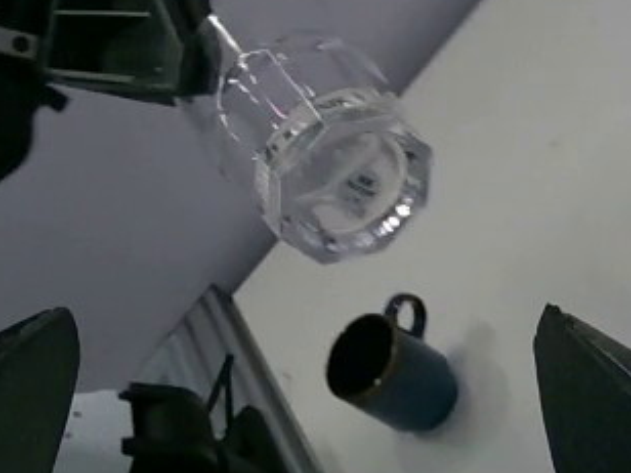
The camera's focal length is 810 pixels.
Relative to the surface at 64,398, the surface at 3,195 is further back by 62 centimetres.
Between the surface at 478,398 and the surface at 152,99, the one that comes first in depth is the surface at 152,99.
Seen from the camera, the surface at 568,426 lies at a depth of 13 centimetres.
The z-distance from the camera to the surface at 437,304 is 63 centimetres.
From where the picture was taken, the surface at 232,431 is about 71 centimetres away.
